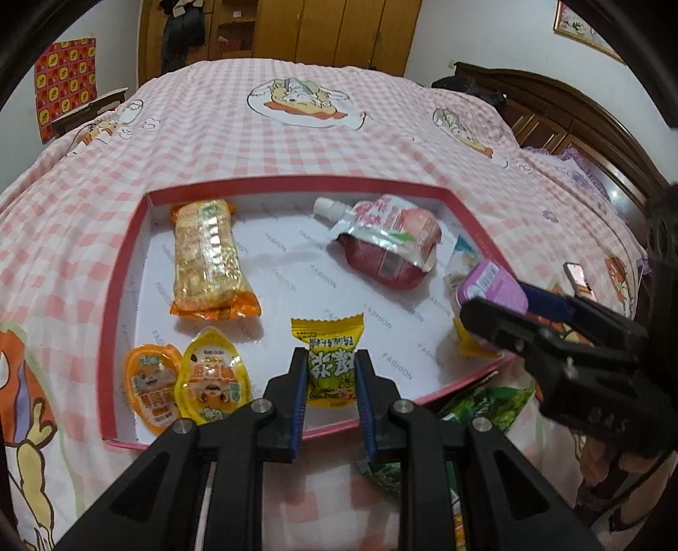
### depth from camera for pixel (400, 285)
I'd estimate 17.8 cm.

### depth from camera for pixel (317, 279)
I'd estimate 17.3 cm.

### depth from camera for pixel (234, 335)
I'd estimate 13.8 cm.

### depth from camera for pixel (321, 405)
I'd estimate 11.0 cm.

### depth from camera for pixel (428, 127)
I'd estimate 60.1 cm.

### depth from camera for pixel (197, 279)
I'd estimate 13.2 cm.

